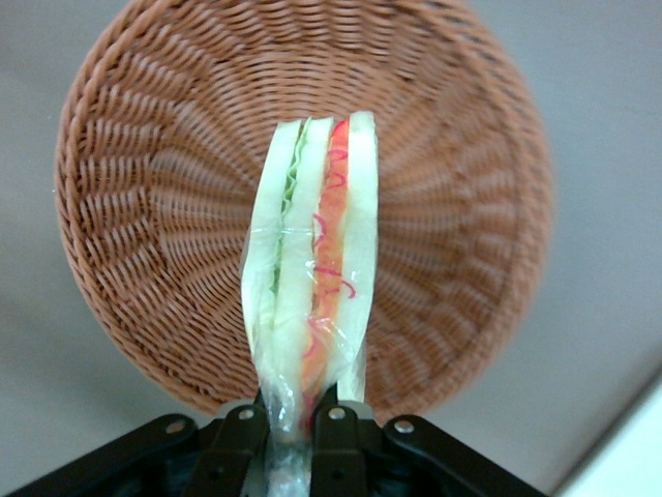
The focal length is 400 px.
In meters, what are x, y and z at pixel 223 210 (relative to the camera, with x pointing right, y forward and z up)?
(-0.077, 0.280, 0.030)

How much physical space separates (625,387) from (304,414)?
29.6 centimetres

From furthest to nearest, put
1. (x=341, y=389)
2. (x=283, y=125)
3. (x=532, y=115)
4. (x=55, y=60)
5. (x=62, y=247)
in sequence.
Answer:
(x=62, y=247), (x=55, y=60), (x=532, y=115), (x=283, y=125), (x=341, y=389)

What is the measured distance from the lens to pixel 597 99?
0.250 meters

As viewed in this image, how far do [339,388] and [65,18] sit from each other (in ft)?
0.990

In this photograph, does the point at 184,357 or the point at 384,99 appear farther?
the point at 184,357

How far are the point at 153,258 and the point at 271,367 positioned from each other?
0.201m

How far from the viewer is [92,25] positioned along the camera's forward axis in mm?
265

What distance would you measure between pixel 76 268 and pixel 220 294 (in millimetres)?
94

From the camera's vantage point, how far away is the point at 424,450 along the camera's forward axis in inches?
3.90

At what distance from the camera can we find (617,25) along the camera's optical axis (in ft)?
0.783

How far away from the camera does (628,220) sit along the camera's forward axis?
0.881ft

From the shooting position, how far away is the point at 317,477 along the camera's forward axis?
85 mm

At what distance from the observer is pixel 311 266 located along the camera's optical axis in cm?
14.0

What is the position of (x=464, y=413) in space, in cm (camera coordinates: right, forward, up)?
(10.6, 32.1, -12.8)

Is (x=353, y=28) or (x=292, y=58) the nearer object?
(x=353, y=28)

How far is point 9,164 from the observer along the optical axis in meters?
0.298

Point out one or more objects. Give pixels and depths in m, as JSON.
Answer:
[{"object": "basket", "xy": [155, 207], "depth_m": 0.285}]
